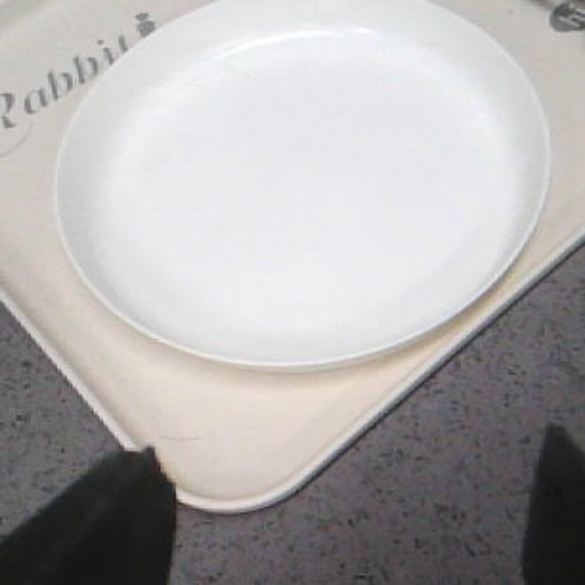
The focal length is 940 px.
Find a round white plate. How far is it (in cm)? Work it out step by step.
Position in the image: (303, 174)
Edge pixels: (58, 176), (547, 176)
Span in the image = 547 − 58 = 489 px
True span ≈ 18.2 cm
Distance = focal length × true span ÷ span in the image = 940 × 18.2 ÷ 489 = 35.0 cm
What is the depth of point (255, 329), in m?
0.327
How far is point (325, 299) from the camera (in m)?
0.332
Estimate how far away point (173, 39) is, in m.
0.391
